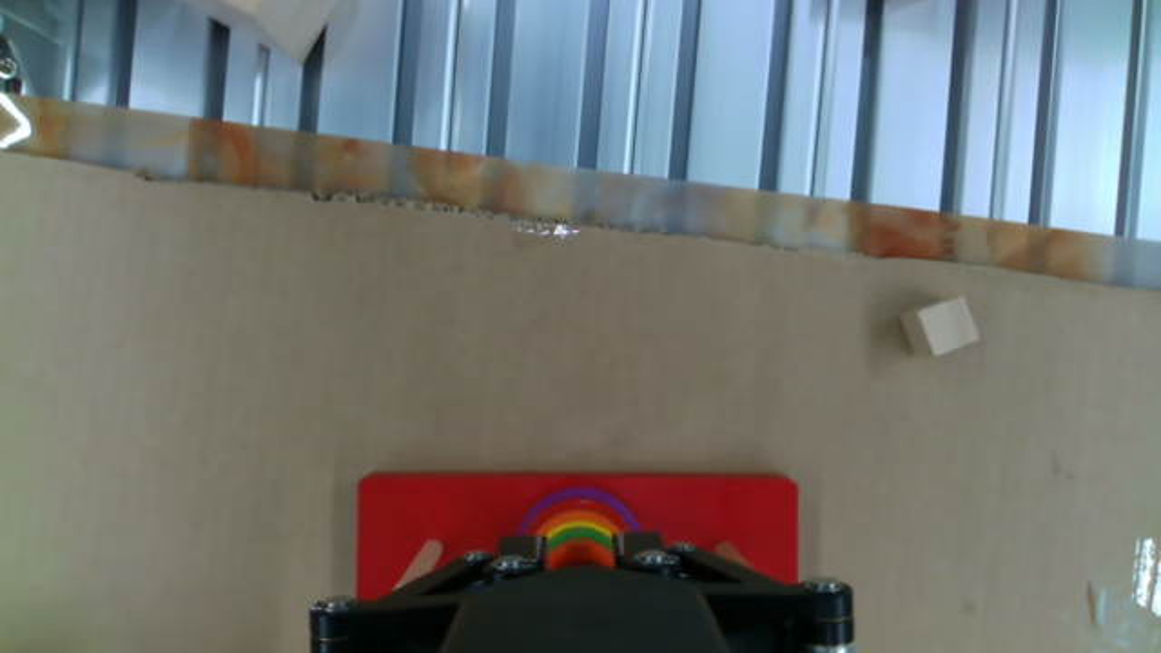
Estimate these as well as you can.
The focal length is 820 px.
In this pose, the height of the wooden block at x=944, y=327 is 2 cm.
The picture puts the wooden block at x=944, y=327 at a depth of 33 cm.
